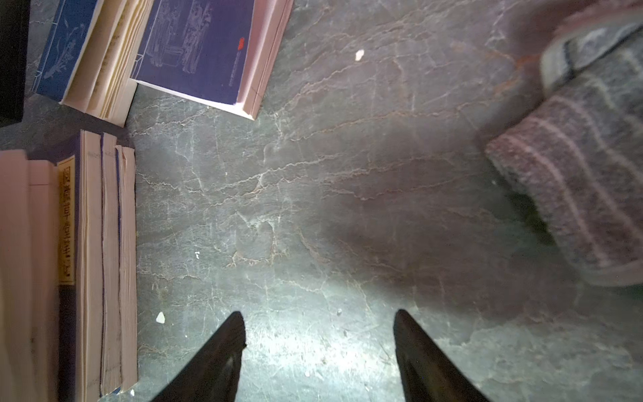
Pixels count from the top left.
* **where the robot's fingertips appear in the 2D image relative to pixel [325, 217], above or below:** below
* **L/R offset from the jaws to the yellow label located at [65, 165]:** left: 19.7 cm
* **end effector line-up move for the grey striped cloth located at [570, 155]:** right: 11.7 cm, up: 5.8 cm
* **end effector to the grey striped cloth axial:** 4.1 cm
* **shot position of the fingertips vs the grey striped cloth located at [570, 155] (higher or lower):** lower
